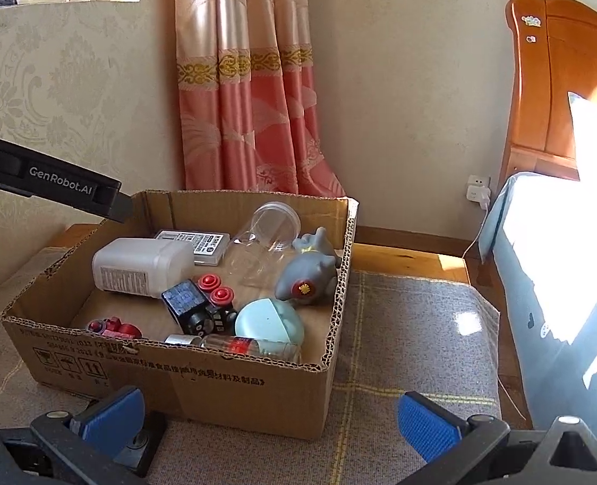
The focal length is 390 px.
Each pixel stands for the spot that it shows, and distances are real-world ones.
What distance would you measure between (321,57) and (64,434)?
138.0 cm

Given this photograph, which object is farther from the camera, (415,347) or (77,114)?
(77,114)

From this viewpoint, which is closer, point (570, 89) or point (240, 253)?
point (240, 253)

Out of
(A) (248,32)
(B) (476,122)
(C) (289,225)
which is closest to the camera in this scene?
(C) (289,225)

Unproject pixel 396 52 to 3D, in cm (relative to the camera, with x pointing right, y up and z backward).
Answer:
(33.7, 65.4, -121.4)

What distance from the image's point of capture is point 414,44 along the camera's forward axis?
3.896 ft

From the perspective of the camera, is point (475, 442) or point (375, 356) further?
point (375, 356)

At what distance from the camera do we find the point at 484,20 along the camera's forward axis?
108.5cm

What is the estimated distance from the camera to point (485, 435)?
7.4 centimetres

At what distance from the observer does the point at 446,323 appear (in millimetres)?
354

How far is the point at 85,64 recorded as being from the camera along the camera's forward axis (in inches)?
21.26

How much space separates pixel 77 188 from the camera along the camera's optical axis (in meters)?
0.165

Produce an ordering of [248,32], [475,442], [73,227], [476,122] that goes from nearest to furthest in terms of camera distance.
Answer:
[475,442]
[73,227]
[248,32]
[476,122]

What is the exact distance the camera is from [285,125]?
1.038 meters

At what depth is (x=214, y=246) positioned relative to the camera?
42.5 cm

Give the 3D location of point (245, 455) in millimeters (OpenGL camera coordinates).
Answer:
(-35, -141, -235)

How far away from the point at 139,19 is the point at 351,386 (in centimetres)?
76.4

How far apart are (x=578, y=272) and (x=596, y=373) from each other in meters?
0.235

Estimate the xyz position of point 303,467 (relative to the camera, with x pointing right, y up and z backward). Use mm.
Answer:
(5, -145, -228)

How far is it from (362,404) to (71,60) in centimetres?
61.9

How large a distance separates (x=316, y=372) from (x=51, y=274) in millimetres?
251

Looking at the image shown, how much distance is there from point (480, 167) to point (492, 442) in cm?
146.1

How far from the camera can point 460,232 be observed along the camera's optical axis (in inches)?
58.28
